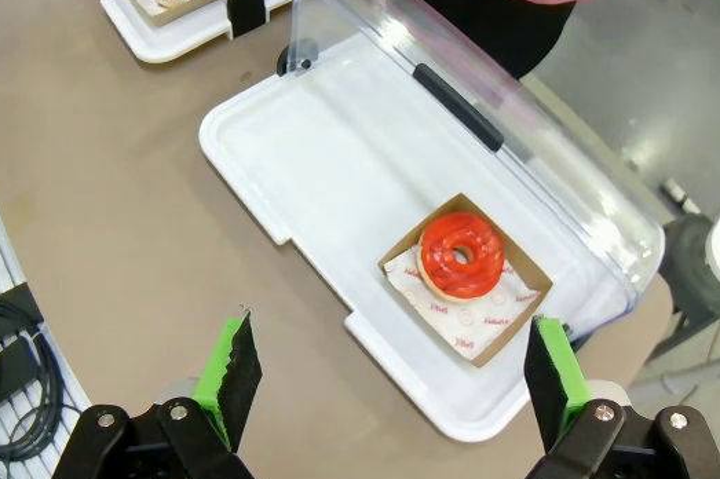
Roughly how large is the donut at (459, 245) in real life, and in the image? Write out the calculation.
Actual span ≈ 9.2 cm
Opposite edges: (461, 212), (461, 300)
Apparent span = 300 − 212 = 88 px
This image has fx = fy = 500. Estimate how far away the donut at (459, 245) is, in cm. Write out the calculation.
Distance from the camera = focal length × actual span ÷ apparent span = 500 × 9.2 ÷ 88 = 52.3 cm
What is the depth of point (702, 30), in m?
2.497
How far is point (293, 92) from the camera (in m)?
0.588
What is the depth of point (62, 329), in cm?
42.4
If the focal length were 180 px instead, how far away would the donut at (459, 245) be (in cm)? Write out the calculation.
Distance from the camera = focal length × actual span ÷ apparent span = 180 × 9.2 ÷ 88 = 18.8 cm
